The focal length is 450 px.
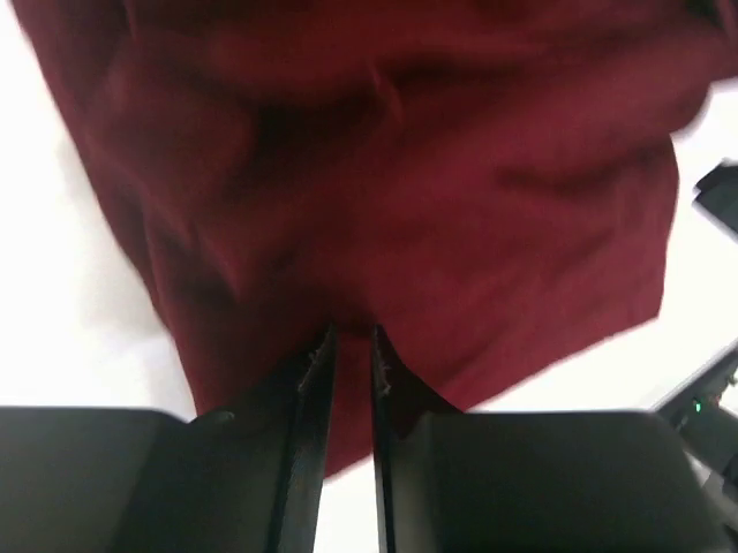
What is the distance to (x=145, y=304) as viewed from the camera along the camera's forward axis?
0.421 feet

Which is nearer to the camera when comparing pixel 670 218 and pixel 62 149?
pixel 62 149

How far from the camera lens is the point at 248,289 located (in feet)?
0.397

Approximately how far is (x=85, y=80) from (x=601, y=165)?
16.3 cm

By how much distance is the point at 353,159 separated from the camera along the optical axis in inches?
4.62

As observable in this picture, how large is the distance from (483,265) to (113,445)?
13.8 cm

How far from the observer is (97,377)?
13.1 cm

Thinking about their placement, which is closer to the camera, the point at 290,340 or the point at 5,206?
the point at 5,206

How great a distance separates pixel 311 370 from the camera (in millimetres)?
103

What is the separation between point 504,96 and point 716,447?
19.85 inches

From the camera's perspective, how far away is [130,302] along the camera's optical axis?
0.126m

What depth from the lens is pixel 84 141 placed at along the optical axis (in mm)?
98

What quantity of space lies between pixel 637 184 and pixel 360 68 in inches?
5.16

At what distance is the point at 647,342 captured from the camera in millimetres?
353

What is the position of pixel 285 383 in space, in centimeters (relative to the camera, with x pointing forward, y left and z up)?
(9.5, 1.8, -2.2)

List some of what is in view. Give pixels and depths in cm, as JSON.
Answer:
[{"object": "maroon cloth", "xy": [404, 173], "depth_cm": 12.4}]

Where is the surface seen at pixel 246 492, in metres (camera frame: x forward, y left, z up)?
(0.054, 0.015, -0.025)

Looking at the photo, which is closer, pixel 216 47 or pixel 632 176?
pixel 216 47
